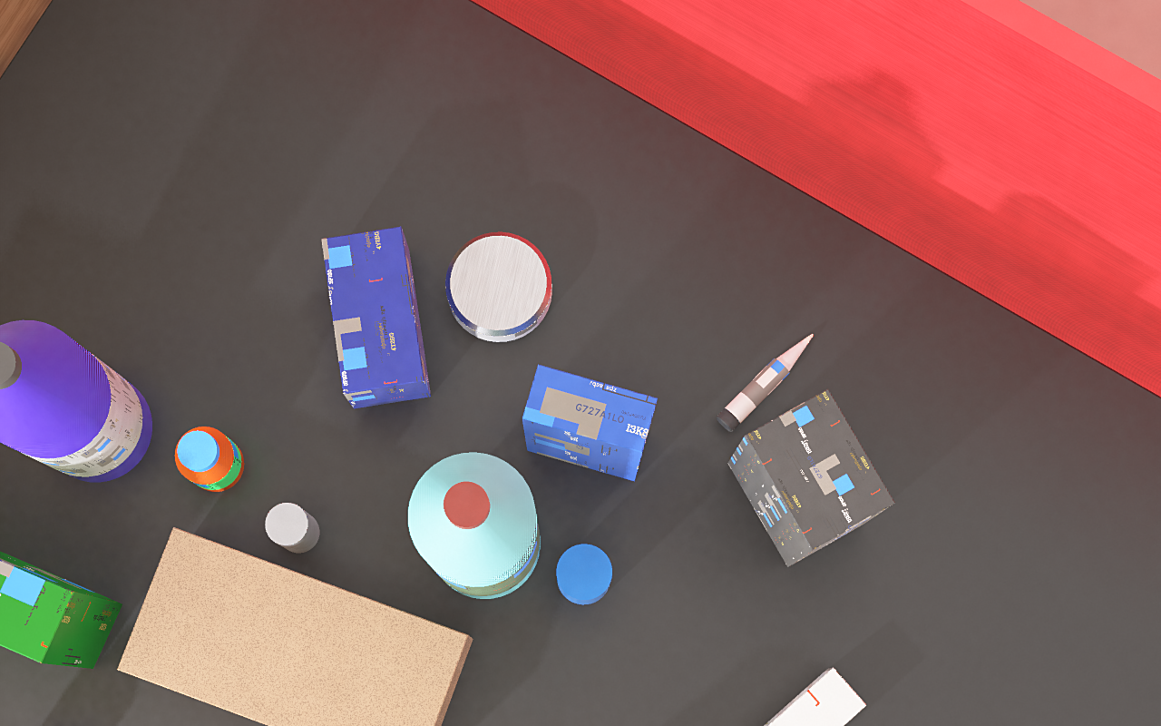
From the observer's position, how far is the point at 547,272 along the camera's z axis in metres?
1.676

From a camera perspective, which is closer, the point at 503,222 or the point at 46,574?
the point at 46,574

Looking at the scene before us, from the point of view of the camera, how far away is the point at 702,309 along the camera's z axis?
1.706 metres

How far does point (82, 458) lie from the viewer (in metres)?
1.557

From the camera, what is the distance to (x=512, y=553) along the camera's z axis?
4.693 feet

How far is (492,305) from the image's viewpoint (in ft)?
5.479

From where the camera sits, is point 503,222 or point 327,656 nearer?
point 327,656

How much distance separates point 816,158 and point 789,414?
433 millimetres

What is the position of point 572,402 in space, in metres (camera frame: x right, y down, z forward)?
(-0.006, 0.028, 1.507)

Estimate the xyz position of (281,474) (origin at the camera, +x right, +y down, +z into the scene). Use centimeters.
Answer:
(-24.0, 8.9, 168.2)

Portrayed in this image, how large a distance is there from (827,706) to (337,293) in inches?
19.47

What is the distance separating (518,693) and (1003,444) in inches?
17.21

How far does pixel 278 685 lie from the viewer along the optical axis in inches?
61.94

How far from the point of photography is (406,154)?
67.97 inches

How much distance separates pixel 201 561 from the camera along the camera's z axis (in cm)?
158.8

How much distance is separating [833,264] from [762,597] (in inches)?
10.92
